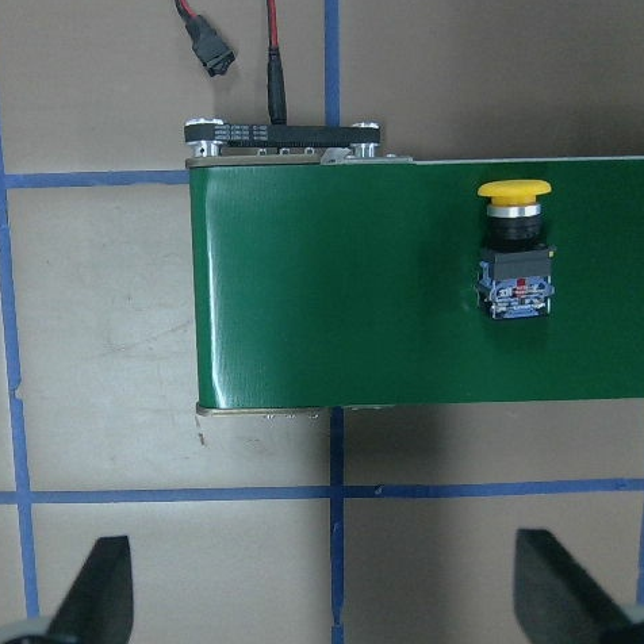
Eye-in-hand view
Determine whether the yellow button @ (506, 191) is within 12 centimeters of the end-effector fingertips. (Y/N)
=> N
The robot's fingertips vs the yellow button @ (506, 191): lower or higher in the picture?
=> lower
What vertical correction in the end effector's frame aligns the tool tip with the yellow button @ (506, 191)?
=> up 10.9 centimeters
